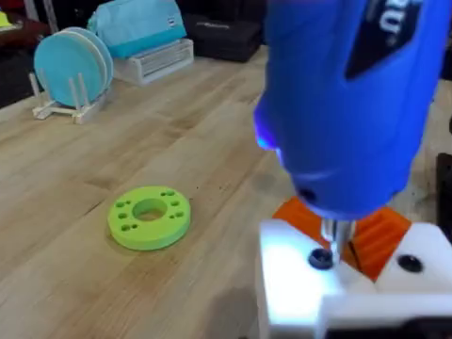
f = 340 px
In the real world, how wide is the green holed disc?
A: 2.0 inches
B: 6.1 inches
C: 10.8 inches
D: 3.5 inches
-> D: 3.5 inches
Find the depth of the green holed disc.
A: 23.4 inches
B: 11.0 inches
C: 34.0 inches
D: 16.1 inches
-> D: 16.1 inches
